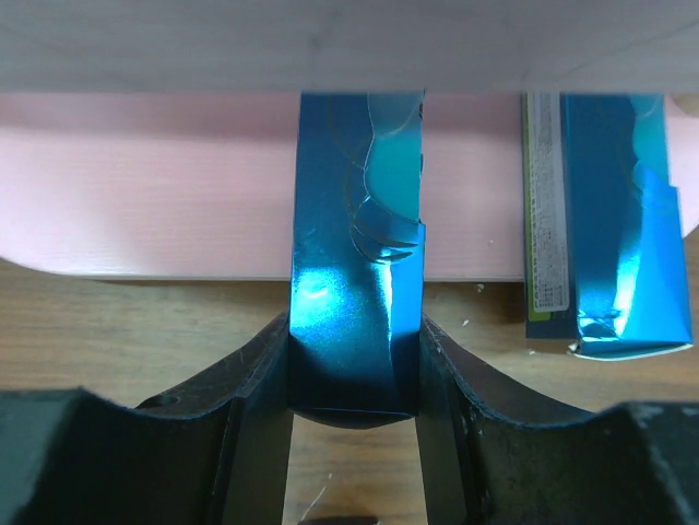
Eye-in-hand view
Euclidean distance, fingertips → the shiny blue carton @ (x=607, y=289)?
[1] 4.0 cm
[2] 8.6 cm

[2]

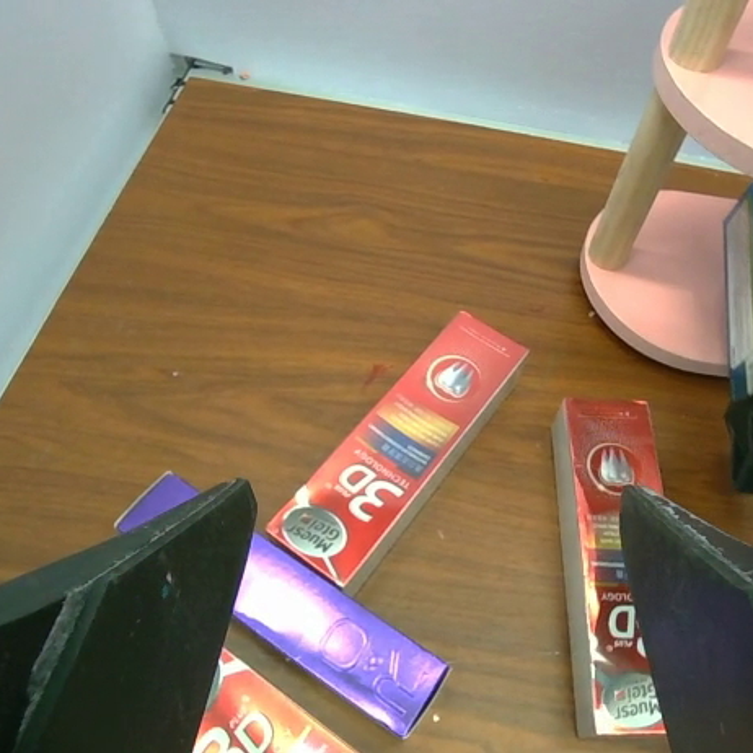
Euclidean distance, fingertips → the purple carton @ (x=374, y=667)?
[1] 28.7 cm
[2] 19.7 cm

[2]

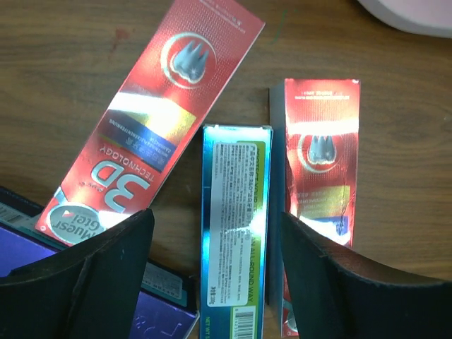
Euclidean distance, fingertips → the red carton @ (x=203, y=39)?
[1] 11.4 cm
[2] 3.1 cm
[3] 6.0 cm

[1]

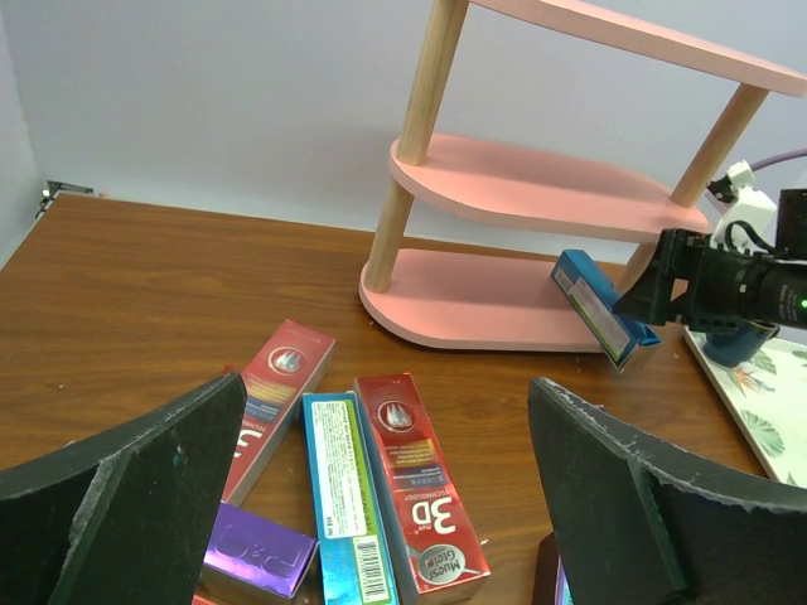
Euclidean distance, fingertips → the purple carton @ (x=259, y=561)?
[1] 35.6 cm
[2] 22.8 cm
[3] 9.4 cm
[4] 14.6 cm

[2]

